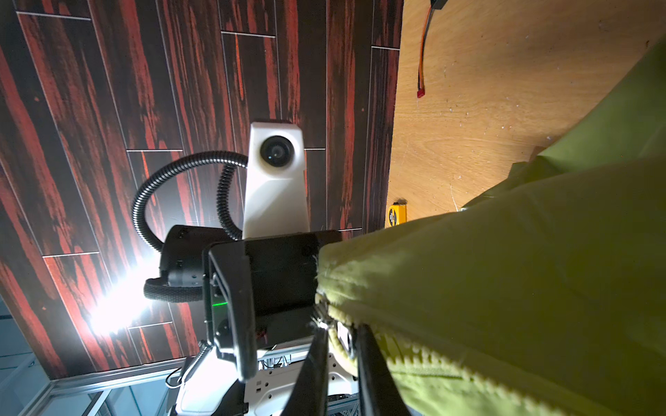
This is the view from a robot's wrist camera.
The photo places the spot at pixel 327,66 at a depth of 56 centimeters.
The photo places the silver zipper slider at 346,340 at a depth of 9 centimeters.
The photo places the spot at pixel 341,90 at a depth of 58 centimeters.
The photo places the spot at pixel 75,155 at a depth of 50 centimeters.
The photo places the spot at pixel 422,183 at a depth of 46 centimeters.
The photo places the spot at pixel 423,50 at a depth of 42 centimeters.
